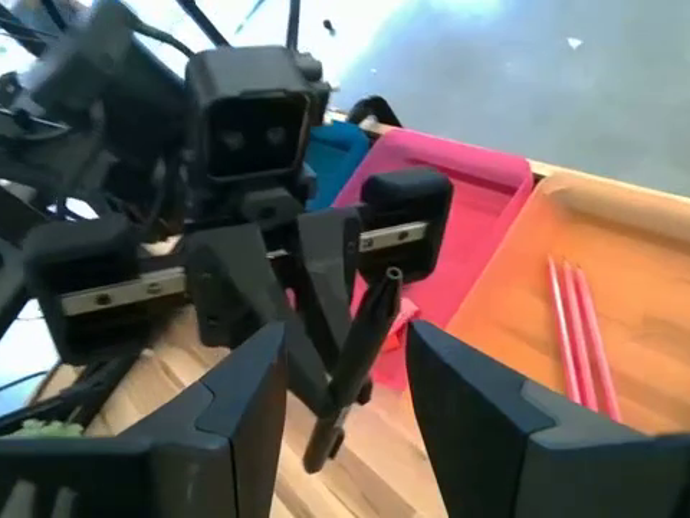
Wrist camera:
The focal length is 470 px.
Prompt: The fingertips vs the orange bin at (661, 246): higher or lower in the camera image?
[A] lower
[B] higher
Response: [A] lower

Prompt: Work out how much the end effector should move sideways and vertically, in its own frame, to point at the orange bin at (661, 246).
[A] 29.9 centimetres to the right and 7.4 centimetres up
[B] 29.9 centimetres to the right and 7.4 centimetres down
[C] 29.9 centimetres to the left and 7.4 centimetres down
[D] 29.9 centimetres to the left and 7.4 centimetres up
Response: [B] 29.9 centimetres to the right and 7.4 centimetres down

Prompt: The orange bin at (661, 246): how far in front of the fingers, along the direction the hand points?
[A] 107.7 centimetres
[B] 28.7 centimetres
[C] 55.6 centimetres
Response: [B] 28.7 centimetres

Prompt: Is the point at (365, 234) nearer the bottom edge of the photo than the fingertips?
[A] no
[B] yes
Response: [A] no

